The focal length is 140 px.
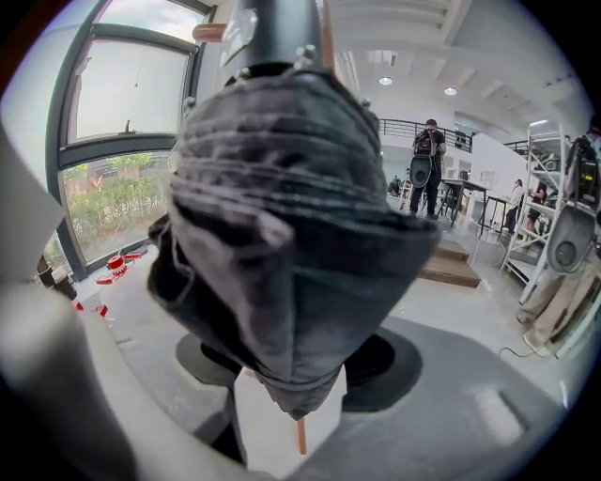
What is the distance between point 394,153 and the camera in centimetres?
485.9

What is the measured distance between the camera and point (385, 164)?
207.03 inches

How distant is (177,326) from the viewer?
49.0 cm

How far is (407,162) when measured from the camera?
4.543m

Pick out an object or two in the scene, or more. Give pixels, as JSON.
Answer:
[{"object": "shelf rack", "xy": [553, 217]}, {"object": "person", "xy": [427, 159]}, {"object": "umbrella", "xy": [291, 217]}]

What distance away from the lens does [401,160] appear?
4716 mm
